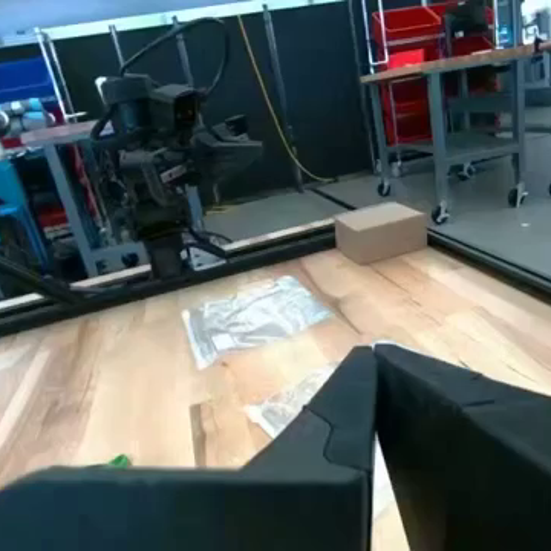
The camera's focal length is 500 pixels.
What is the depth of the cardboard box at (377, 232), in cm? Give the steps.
True size ≈ 13.0 cm
Edges: (337, 242), (424, 221)
Size in pixels = √((424 - 337)² + (242 - 221)²) = 89 px
Distance from the camera = focal length · true size / size in pixels = 500 · 13.0 / 89 = 73.0 cm
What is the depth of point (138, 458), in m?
0.381
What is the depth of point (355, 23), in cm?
451.1
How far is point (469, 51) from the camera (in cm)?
424.2
